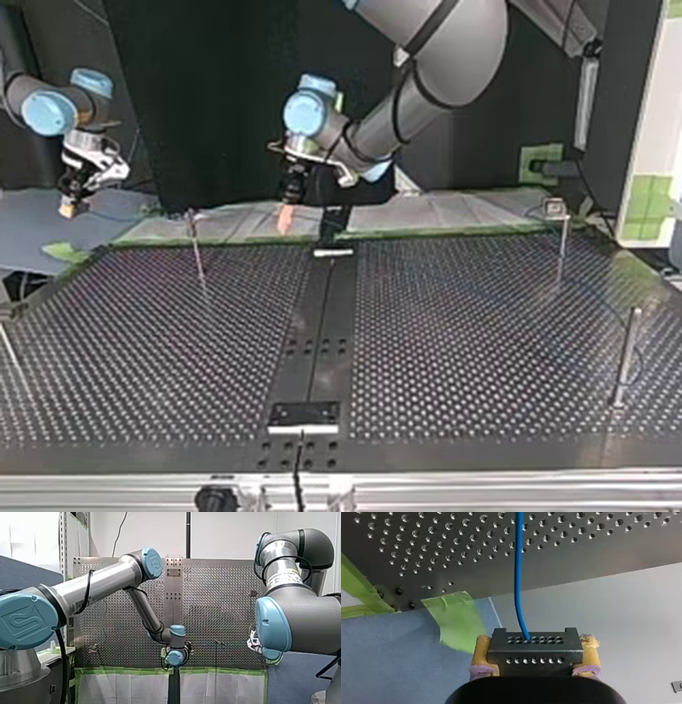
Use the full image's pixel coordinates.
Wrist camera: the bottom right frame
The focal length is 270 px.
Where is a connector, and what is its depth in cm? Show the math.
Position in the image: (534, 648)
Edge pixels: (487, 652), (582, 651)
Span in the image = √((582 - 487)² + (652 - 651)²) = 95 px
Actual span ≈ 4.0 cm
Distance = focal length × actual span / span in the image = 270 × 4.0 / 95 = 11.4 cm
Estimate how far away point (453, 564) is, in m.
0.34
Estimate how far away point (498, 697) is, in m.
0.08
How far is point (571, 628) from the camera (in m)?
0.13
